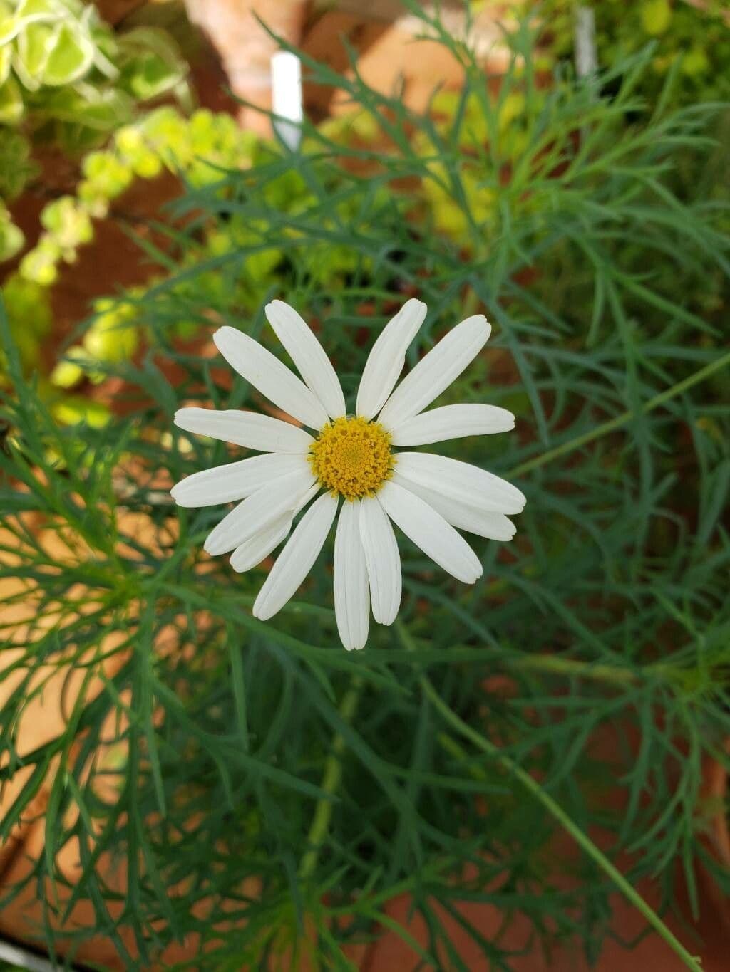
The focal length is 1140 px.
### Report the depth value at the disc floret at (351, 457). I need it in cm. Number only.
19.0

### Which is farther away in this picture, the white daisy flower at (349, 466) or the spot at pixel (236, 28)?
spot at pixel (236, 28)

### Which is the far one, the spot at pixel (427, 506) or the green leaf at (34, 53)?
green leaf at (34, 53)

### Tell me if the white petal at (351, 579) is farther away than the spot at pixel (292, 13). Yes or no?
No.

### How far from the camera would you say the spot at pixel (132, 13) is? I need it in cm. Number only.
43.5

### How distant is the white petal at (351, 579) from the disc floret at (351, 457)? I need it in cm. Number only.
2.1

